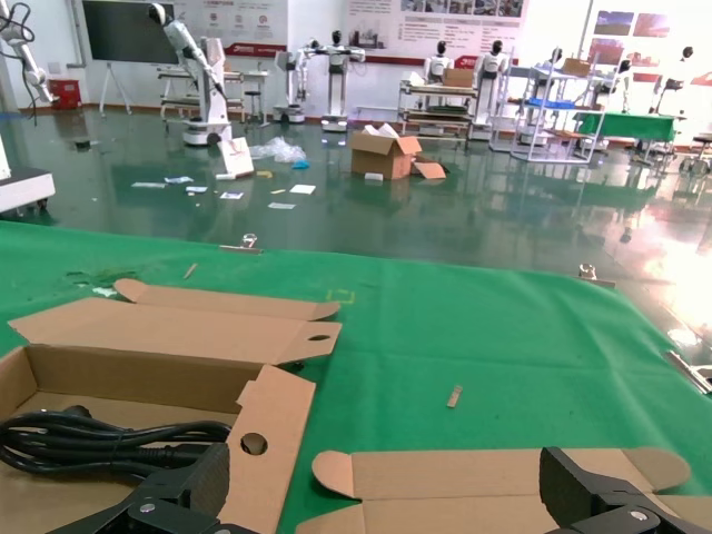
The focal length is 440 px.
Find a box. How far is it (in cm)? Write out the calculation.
Pixel: (379, 155)
Opposite edges: (351, 153), (411, 159)
Size in pixels = √((411 − 351)² + (159 − 153)²) = 60 px
True size ≈ 57.7 cm
Depth = focal length × true size ÷ size in pixels = 440 × 57.7 ÷ 60 = 423.1 cm
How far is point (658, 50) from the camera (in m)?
4.898
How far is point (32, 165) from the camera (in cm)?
375.6
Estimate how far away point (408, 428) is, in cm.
40.5
